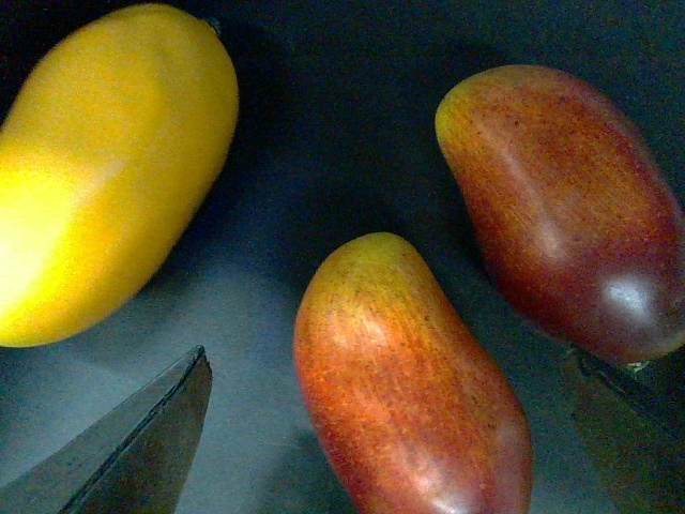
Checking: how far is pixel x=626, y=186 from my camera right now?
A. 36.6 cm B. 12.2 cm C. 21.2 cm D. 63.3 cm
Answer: B
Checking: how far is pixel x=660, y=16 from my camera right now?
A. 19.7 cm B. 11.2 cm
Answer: A
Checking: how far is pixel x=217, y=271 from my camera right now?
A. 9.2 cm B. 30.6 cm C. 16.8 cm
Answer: C
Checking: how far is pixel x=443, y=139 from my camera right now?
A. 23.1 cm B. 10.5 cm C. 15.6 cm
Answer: C
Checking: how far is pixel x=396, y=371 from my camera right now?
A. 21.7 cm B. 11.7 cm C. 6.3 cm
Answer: B
